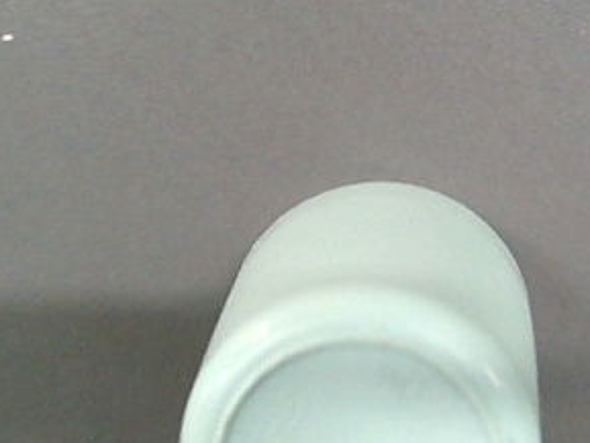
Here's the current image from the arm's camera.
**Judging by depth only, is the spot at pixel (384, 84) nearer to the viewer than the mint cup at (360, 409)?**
no

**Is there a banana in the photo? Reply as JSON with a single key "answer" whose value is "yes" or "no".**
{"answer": "no"}

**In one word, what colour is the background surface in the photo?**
grey

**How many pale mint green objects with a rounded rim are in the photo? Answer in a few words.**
Just one

